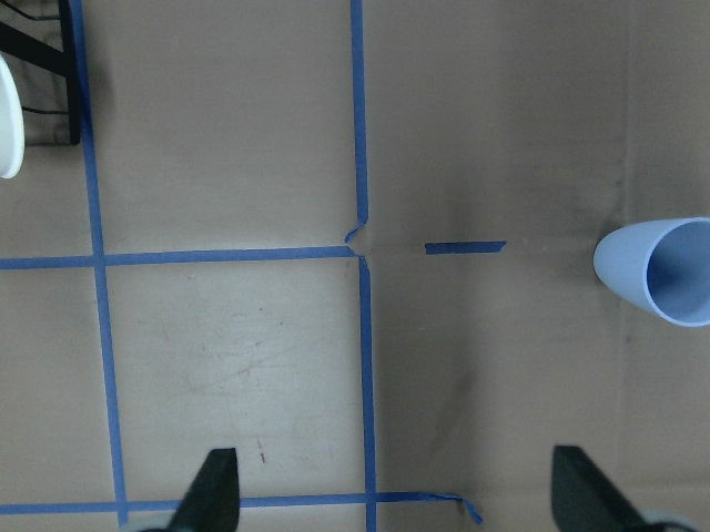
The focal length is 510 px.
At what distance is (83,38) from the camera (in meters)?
0.44

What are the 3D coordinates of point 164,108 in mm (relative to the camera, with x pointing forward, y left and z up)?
(449, 171, 138)

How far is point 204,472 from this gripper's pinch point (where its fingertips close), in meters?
0.06

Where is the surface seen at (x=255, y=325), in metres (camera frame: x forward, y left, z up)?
(0.473, 0.096, -0.055)

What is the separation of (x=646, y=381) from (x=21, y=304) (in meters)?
0.58

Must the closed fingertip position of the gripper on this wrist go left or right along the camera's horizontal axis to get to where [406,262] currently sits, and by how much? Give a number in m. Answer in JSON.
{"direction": "right", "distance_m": 0.031}

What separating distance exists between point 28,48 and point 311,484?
43.7 cm

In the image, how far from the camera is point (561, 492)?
13.8cm

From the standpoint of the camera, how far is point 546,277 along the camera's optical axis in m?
0.47

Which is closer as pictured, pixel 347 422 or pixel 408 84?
pixel 408 84

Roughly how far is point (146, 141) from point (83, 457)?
303 millimetres

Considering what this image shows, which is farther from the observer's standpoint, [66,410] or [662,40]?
[66,410]

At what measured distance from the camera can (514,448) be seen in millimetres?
490

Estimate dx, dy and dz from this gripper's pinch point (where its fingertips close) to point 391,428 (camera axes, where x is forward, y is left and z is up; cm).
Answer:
(32.6, -1.8, -9.6)

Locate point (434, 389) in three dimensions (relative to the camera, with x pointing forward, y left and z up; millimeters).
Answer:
(483, -70, -117)

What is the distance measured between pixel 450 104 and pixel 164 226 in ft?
0.91

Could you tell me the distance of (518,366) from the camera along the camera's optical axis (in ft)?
1.58

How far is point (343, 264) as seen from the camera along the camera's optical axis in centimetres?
46.8

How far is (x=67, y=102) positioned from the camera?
0.44 meters

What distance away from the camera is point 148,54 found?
0.44 meters

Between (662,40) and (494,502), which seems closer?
(662,40)

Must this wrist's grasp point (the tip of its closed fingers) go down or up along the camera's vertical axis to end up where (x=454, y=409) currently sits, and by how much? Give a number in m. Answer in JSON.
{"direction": "down", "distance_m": 0.078}

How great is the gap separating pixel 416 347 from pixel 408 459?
0.361 ft

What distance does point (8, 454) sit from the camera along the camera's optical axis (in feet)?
1.59

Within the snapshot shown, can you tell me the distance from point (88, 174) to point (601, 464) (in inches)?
21.61
